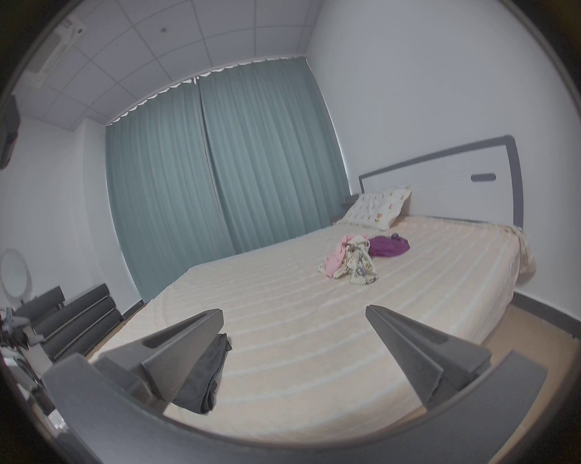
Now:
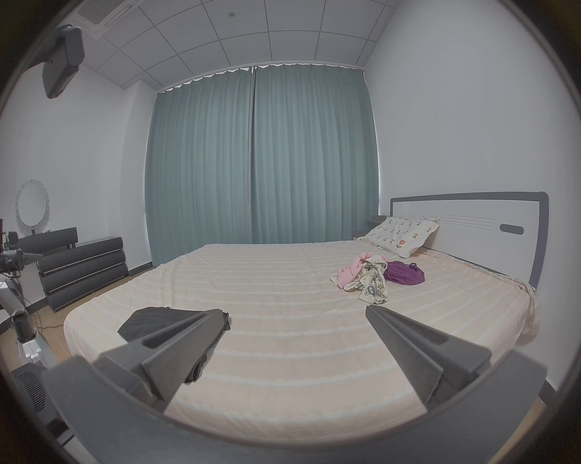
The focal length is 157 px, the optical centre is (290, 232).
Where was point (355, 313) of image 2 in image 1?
[350, 299]
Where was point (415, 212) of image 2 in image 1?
[385, 183]
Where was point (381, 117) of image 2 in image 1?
[332, 99]
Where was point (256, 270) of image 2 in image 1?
[244, 281]
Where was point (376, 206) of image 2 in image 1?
[346, 186]
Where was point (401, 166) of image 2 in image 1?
[361, 143]
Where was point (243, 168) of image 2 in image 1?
[207, 181]
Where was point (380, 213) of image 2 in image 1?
[352, 192]
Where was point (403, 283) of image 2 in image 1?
[390, 255]
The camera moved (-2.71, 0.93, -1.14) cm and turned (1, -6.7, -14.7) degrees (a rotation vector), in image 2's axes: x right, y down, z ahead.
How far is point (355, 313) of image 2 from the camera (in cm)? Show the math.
In image 1: (350, 299)
Lens distortion: too large to triangulate
Depth: about 45.9 cm
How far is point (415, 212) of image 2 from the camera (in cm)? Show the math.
In image 1: (385, 183)
Lens distortion: too large to triangulate
Depth: about 117.0 cm
